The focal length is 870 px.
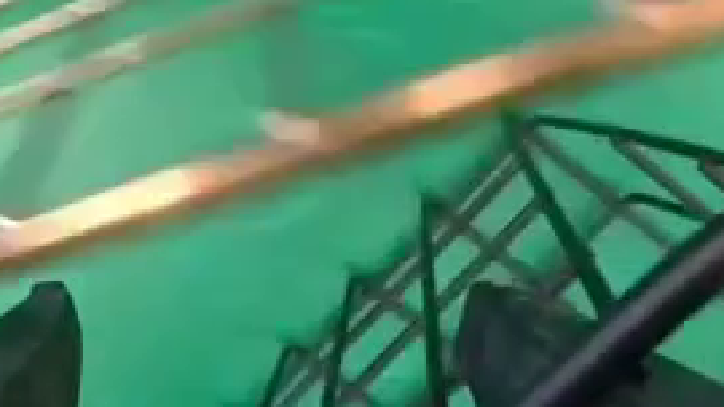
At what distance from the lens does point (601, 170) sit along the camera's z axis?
216 mm

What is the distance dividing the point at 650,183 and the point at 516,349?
132 millimetres

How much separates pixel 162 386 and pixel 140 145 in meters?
0.069

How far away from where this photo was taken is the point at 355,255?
221mm

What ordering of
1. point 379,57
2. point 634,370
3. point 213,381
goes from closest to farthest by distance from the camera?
point 634,370 < point 379,57 < point 213,381

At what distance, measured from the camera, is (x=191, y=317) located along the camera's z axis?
0.225 m

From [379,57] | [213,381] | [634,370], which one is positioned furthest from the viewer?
[213,381]

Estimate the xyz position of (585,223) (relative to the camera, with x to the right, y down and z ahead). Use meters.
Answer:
(0.052, 0.005, 0.221)

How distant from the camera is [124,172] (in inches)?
8.24

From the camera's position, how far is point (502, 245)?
0.728ft

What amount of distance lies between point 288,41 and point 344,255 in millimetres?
56

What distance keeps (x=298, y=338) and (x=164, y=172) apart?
2.23 inches

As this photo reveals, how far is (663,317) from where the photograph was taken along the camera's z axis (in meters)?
0.081

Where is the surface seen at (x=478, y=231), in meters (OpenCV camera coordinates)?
(0.027, 0.007, 0.220)

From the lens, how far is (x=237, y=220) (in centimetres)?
21.5

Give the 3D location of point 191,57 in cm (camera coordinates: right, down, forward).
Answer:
(-4.0, -3.4, 19.9)

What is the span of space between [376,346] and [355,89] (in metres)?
0.069

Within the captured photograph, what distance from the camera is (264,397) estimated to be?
0.771ft

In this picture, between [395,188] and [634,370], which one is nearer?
[634,370]

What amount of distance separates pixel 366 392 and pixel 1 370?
0.549 feet

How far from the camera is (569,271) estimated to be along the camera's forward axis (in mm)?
226
